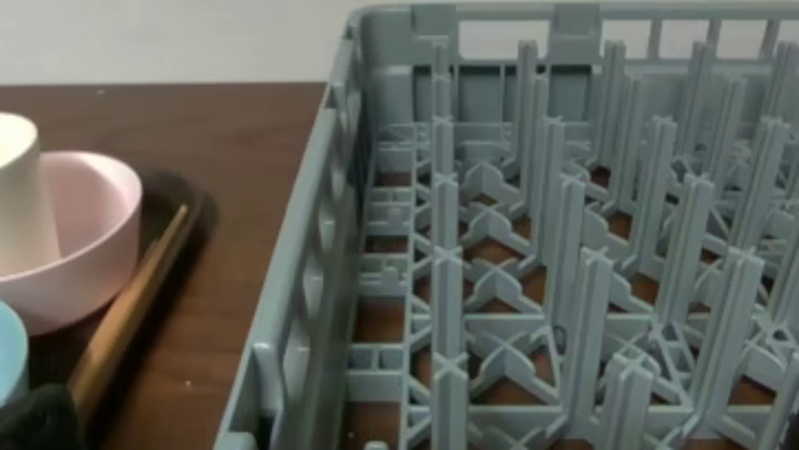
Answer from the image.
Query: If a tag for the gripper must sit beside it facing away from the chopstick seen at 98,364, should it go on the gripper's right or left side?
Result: right
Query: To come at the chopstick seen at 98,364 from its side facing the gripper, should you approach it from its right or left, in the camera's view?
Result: right
